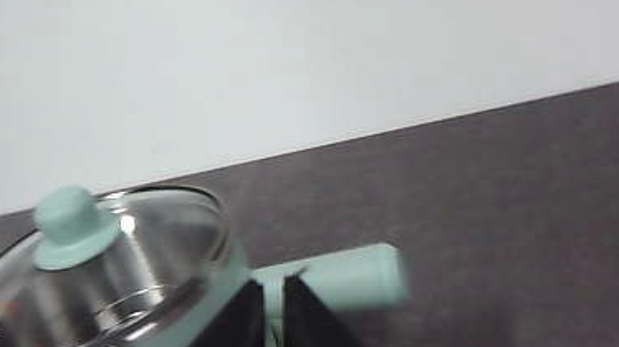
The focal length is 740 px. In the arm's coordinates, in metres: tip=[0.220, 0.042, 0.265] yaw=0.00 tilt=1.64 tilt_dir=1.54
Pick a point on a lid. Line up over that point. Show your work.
Lid: pixel (90, 278)
Going straight down, the gripper lands: below the image
Gap right in the image ≈ -0.129 m
Gap up in the image ≈ 0.238 m
Image right, in the arm's axes = (cos(yaw), sin(yaw)) = (cos(0.00), sin(0.00)) = (1.000, 0.000)
Image up, in the arm's axes = (-sin(yaw), cos(yaw)) = (0.000, 1.000)
Move = gap right × image right + gap up × image up = -0.129 × (1.000, 0.000) + 0.238 × (0.000, 1.000) = (-0.129, 0.238) m
New position = tip + move = (0.220, 0.042) + (-0.129, 0.238) = (0.091, 0.280) m
Length of the move = √((-0.129)² + 0.238²) = 0.271 m
Lined up to begin with (within 0.02 m)? 0.271 ≥ 0.02, so no
